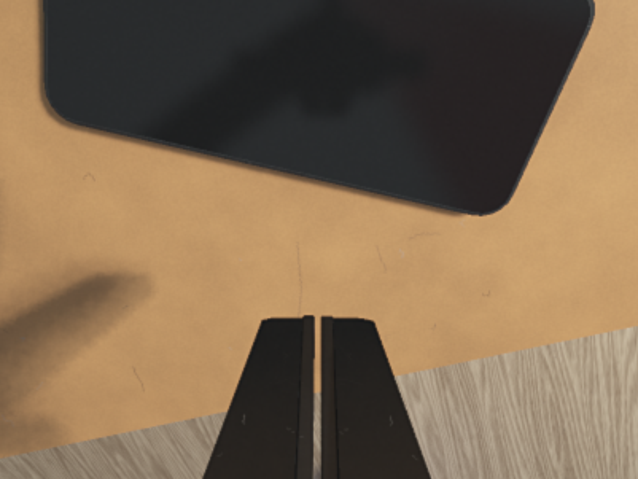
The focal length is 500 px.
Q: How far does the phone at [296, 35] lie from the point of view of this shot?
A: Around 138 mm
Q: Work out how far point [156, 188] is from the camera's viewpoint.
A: Around 171 mm
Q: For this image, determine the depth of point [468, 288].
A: Around 189 mm
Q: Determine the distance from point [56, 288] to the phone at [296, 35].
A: Around 134 mm
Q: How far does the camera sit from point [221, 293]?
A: Around 192 mm
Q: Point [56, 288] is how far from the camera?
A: Around 193 mm
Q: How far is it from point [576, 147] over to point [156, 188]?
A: Around 140 mm
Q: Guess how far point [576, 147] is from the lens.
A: Around 161 mm
